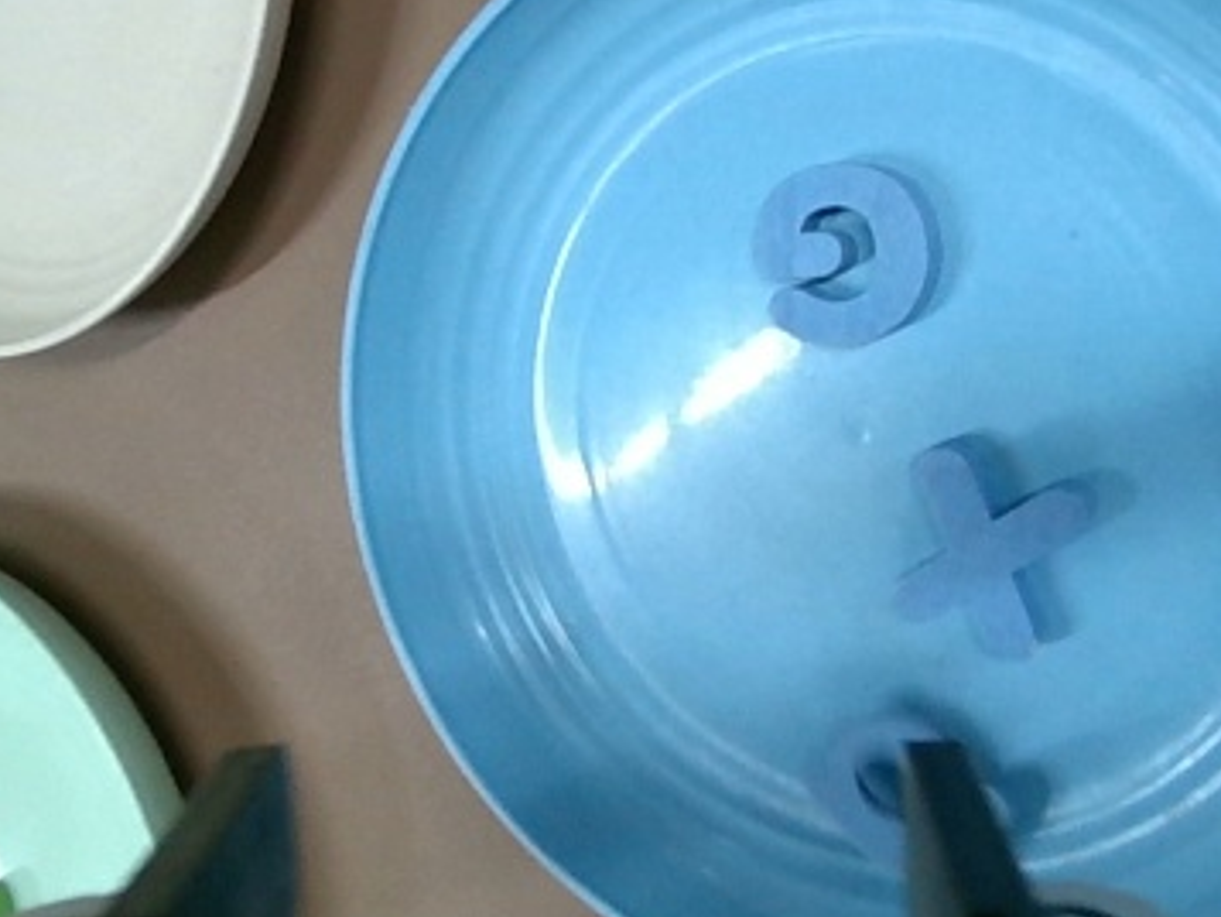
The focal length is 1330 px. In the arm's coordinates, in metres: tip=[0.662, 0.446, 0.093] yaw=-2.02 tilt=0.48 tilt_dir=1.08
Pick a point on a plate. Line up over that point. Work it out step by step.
Plate: at (607, 641)
Spot straight below the gripper: (829, 599)
Gap right in the picture ≈ -0.047 m
Gap up in the picture ≈ -0.015 m
Picture right, in the arm's axes = (cos(yaw), sin(yaw)) = (cos(-2.02), sin(-2.02)) = (-0.434, -0.901)
Picture up, in the arm's axes = (-sin(yaw), cos(yaw)) = (0.901, -0.434)
Move = gap right · picture right + gap up · picture up = -0.047 · (-0.434, -0.901) + (-0.015) · (0.901, -0.434) = (0.007, 0.049) m
Target = tip + move = (0.662, 0.446) + (0.007, 0.049) = (0.669, 0.495) m
Distance to move = √(0.007² + 0.049²) = 0.049 m
Already lined up (within 0.02 m)? 0.049 ≥ 0.02, so no
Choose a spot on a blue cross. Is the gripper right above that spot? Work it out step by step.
Blue cross: at (990, 549)
Spot straight below the gripper: (829, 599)
Gap right in the picture ≈ 0.029 m
Gap up in the picture ≈ 0.013 m
Picture right, in the arm's axes = (cos(yaw), sin(yaw)) = (cos(-2.02), sin(-2.02)) = (-0.434, -0.901)
Picture up, in the arm's axes = (-sin(yaw), cos(yaw)) = (0.901, -0.434)
Move = gap right · picture right + gap up · picture up = 0.029 · (-0.434, -0.901) + 0.013 · (0.901, -0.434) = (-0.001, -0.032) m
Target = tip + move = (0.662, 0.446) + (-0.001, -0.032) = (0.661, 0.414) m
Distance to move = √((-0.001)² + (-0.032)²) = 0.032 m
Lined up (within 0.02 m)? 0.032 ≥ 0.02, so no
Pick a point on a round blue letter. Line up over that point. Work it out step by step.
Round blue letter: at (853, 258)
Spot straight below the gripper: (829, 599)
Gap right in the picture ≈ 0.004 m
Gap up in the picture ≈ 0.060 m
Picture right, in the arm's axes = (cos(yaw), sin(yaw)) = (cos(-2.02), sin(-2.02)) = (-0.434, -0.901)
Picture up, in the arm's axes = (-sin(yaw), cos(yaw)) = (0.901, -0.434)
Move = gap right · picture right + gap up · picture up = 0.004 · (-0.434, -0.901) + 0.060 · (0.901, -0.434) = (0.052, -0.030) m
Target = tip + move = (0.662, 0.446) + (0.052, -0.030) = (0.714, 0.416) m
Distance to move = √(0.052² + (-0.030)²) = 0.060 m
Already lined up (within 0.02 m)? 0.060 ≥ 0.02, so no
